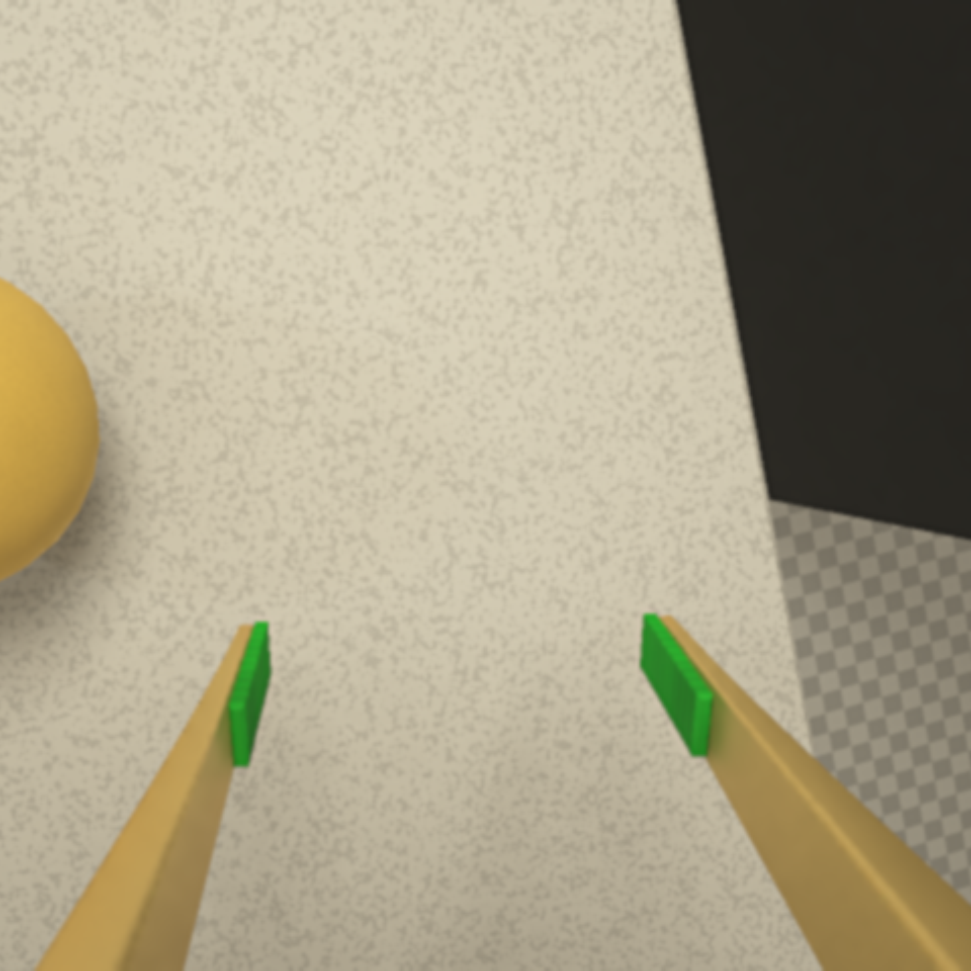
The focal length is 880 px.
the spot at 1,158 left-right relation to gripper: left
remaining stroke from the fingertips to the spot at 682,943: 38mm
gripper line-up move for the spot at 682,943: right: 57mm, down: 95mm
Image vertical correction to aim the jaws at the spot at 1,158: up
